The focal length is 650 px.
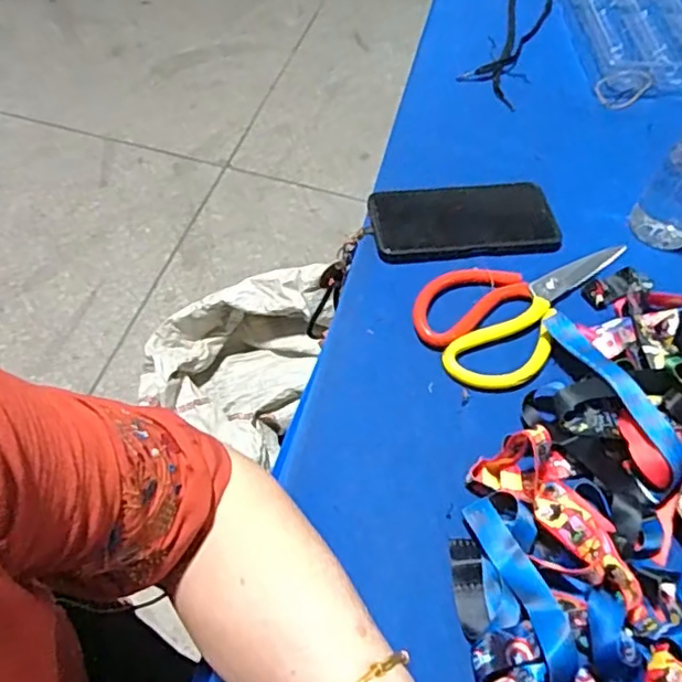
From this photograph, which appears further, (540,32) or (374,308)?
(540,32)

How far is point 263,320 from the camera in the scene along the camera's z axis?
1.04 meters

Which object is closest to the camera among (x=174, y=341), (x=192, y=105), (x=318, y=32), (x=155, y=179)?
(x=174, y=341)

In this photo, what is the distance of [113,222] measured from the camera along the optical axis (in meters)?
1.57

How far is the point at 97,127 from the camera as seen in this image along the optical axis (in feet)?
5.80

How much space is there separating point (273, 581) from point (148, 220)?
4.527 ft

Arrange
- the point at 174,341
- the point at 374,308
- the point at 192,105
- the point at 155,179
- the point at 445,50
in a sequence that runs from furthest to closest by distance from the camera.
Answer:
1. the point at 192,105
2. the point at 155,179
3. the point at 174,341
4. the point at 445,50
5. the point at 374,308

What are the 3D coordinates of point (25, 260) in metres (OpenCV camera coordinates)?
(-0.728, -0.185, 1.487)

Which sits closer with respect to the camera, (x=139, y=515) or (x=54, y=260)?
(x=139, y=515)

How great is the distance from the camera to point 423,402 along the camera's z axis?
50.4cm

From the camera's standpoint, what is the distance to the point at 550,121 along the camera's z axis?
70.2 centimetres

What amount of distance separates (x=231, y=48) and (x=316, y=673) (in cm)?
202.0

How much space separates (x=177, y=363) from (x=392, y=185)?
55.7 cm

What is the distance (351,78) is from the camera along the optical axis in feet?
6.59

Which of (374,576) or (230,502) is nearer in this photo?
(230,502)

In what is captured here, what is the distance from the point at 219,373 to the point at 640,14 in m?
0.78

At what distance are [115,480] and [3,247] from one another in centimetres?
139.7

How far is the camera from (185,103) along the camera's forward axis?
74.29 inches

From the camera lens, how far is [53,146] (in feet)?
5.65

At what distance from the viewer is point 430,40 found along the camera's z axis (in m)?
0.80

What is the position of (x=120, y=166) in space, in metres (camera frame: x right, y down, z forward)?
(-0.577, -0.458, 1.697)

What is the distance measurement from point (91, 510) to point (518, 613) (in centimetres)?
26.6

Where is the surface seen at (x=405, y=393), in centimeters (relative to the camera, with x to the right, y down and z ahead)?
(5.0, 4.1, 50.9)
